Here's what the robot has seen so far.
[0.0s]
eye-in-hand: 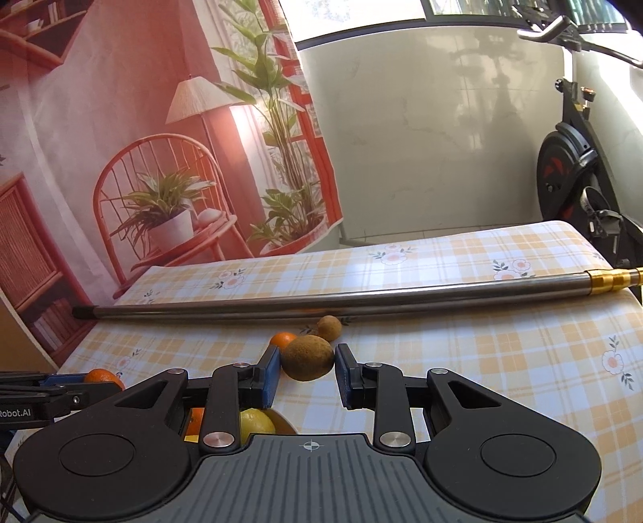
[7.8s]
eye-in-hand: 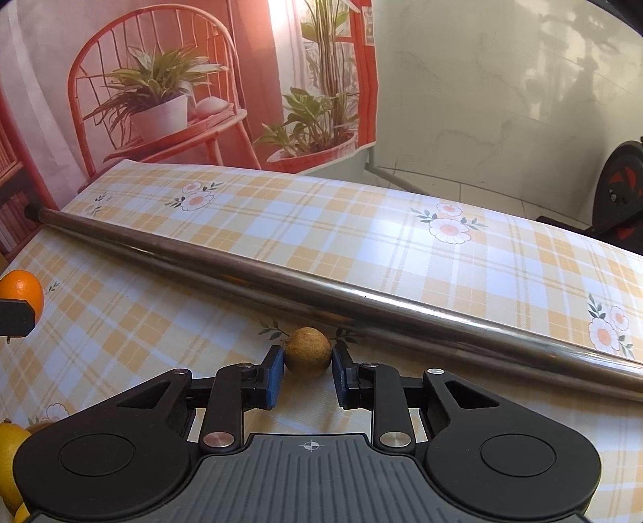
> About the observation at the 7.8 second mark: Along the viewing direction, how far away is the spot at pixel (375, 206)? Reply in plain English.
About 27.5 centimeters.
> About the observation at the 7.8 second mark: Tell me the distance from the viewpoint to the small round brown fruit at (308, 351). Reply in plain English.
Looks like 13.9 centimeters.
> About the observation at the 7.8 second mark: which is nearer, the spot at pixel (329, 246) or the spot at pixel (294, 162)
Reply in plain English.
The spot at pixel (329, 246) is in front.
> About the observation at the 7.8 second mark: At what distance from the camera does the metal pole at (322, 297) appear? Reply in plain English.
Roughly 17.6 centimeters from the viewpoint.
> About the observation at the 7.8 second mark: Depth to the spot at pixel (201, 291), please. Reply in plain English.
Maybe 22.3 centimeters.
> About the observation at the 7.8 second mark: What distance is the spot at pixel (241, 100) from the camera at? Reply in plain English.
Around 65.3 centimeters.
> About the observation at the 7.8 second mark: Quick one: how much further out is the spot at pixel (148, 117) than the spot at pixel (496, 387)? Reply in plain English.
The gap is 38.7 centimeters.
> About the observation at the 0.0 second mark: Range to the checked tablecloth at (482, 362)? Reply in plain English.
Somewhere near 24.1 centimeters.
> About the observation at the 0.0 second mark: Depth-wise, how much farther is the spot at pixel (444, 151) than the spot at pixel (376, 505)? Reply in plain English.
Just about 111.8 centimeters.
